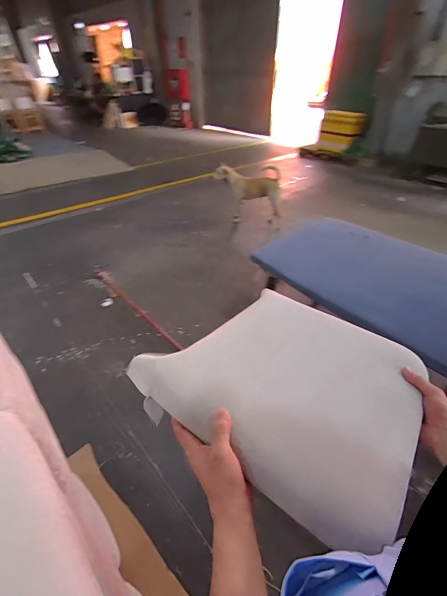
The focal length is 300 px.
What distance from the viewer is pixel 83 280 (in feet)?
8.58

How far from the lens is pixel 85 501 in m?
1.13

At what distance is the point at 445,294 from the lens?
1.29 metres

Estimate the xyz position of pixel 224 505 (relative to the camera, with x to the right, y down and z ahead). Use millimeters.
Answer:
(1, 263, 382)

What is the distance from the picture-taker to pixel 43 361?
195.0 cm

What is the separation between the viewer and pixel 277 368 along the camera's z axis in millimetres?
566

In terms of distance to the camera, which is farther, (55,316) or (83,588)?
(55,316)

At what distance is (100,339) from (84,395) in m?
0.43

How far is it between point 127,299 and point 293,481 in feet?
7.09

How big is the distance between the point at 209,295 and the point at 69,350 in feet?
3.34

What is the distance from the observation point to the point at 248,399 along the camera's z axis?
19.25 inches

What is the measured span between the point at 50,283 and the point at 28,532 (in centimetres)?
265.1

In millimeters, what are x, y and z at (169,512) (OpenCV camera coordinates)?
(-227, 896, 1258)

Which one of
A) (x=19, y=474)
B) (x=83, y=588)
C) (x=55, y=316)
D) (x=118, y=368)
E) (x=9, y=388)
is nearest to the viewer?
(x=83, y=588)

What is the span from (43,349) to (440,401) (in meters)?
2.20

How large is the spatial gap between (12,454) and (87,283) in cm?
235.2

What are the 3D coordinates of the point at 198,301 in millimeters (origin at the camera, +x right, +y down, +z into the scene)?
(-184, 28, 2257)

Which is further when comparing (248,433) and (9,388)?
(9,388)

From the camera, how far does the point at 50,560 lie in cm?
27.8

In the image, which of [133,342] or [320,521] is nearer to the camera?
[320,521]

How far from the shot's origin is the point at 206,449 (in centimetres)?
43.2

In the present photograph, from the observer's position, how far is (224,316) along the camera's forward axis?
7.239 ft

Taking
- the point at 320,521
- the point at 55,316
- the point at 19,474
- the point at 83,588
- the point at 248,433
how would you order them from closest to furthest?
the point at 83,588
the point at 19,474
the point at 320,521
the point at 248,433
the point at 55,316
